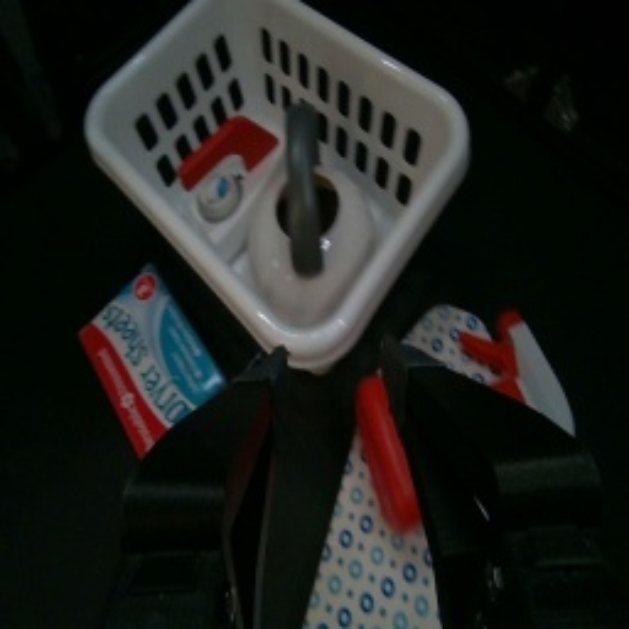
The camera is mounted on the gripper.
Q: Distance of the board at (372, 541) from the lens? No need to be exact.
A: approximately 26 cm
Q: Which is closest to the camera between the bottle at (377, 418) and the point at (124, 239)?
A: the bottle at (377, 418)
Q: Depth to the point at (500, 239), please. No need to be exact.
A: approximately 38 cm
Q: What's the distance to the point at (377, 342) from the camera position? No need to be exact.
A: approximately 34 cm
